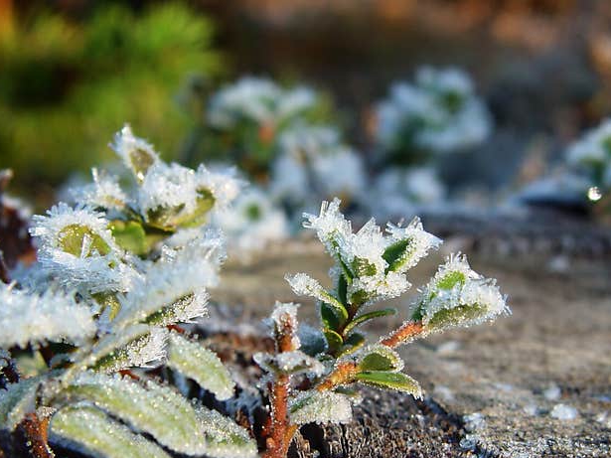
A string stretched from the red plant stem at (x=278, y=429) to the frost-covered leaf at (x=142, y=408) would measure 1.6 cm.
The red plant stem at (x=278, y=429) sits 13.1 cm from the camera.
The frost-covered leaf at (x=142, y=408) is at a depth of 12.2 cm.
